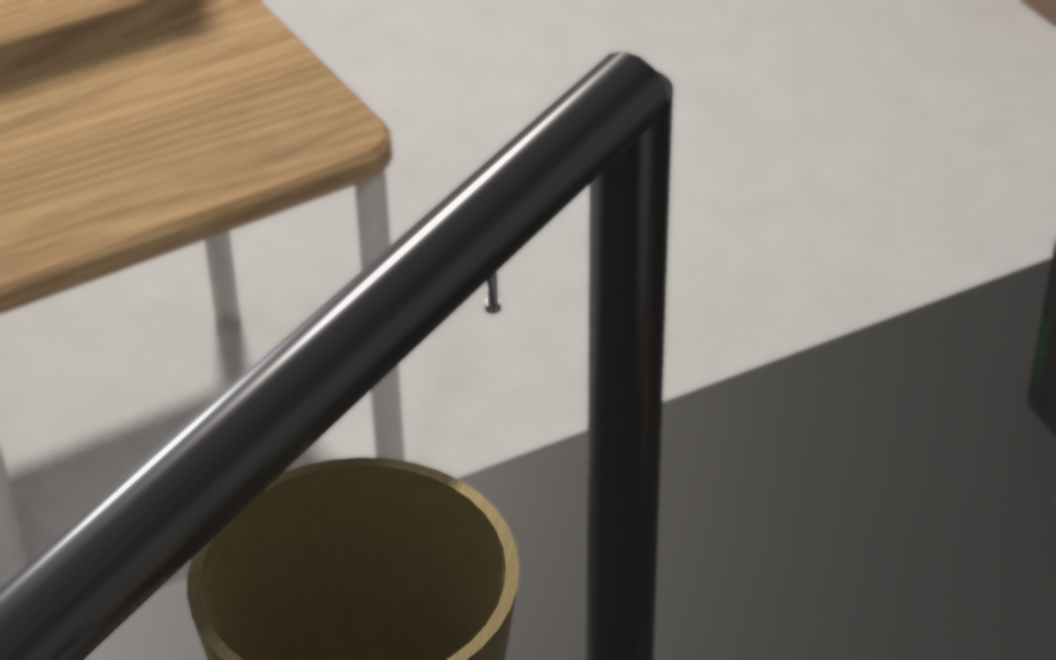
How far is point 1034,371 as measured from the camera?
966mm

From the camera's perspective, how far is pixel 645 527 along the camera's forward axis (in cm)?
72.3

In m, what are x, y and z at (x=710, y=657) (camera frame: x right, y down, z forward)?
(0.072, 0.129, 0.866)

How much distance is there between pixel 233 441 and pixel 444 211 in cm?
9.5

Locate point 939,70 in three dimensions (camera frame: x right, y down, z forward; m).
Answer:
(0.523, -0.330, 2.809)

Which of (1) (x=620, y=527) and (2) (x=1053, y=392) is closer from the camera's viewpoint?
(1) (x=620, y=527)

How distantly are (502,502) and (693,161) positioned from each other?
1.764 metres

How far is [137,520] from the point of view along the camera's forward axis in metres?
0.479

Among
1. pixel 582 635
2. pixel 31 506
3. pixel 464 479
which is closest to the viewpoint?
pixel 582 635

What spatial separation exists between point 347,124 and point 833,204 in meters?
0.845

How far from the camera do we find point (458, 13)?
9.606 ft

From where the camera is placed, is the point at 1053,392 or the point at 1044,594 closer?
the point at 1044,594

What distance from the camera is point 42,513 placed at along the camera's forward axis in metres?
2.215

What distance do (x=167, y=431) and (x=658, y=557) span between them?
4.799ft

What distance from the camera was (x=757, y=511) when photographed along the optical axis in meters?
0.928

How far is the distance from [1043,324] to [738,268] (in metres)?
1.556

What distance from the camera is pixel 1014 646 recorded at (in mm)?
869

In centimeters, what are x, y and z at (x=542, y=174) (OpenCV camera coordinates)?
(0.4, -4.1, 57.8)

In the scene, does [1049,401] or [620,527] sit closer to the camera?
[620,527]

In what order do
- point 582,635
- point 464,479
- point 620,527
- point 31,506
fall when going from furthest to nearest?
point 31,506, point 464,479, point 582,635, point 620,527

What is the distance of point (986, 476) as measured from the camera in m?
0.943

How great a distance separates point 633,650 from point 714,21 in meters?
2.218

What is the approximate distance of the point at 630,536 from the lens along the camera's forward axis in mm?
723
